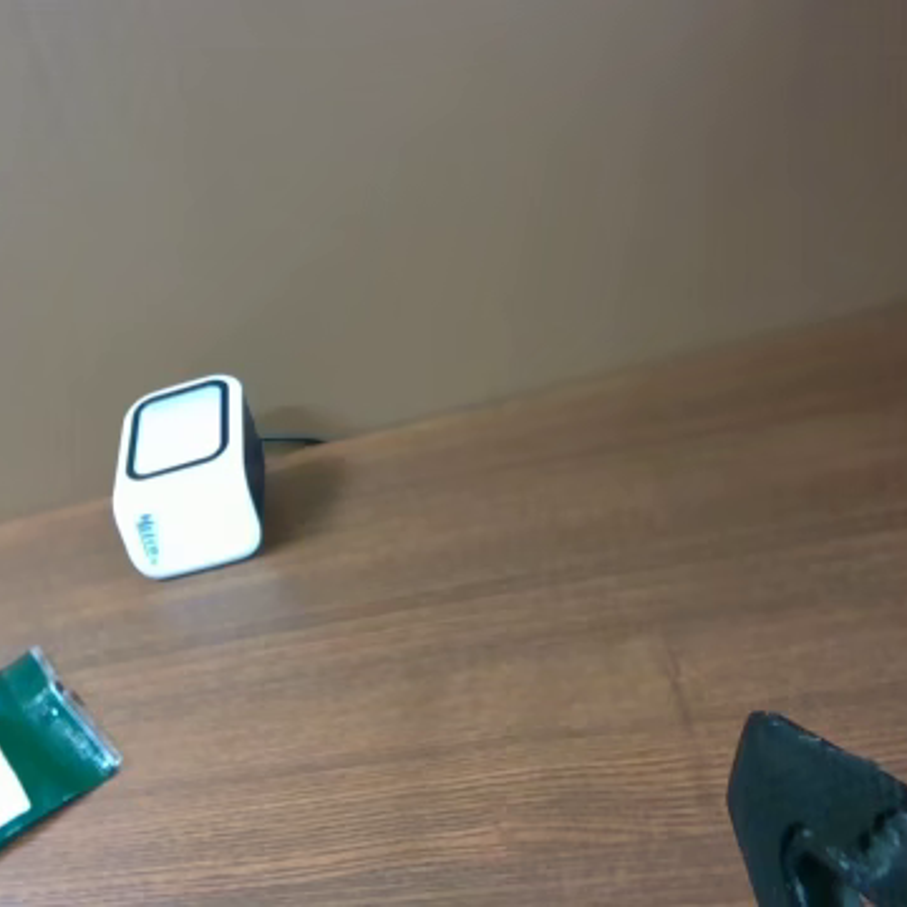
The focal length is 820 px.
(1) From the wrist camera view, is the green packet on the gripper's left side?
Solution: yes
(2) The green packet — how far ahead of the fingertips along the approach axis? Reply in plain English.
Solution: Moving straight along its axis, the tool tip reaches the level of the green packet after 22.7 cm.
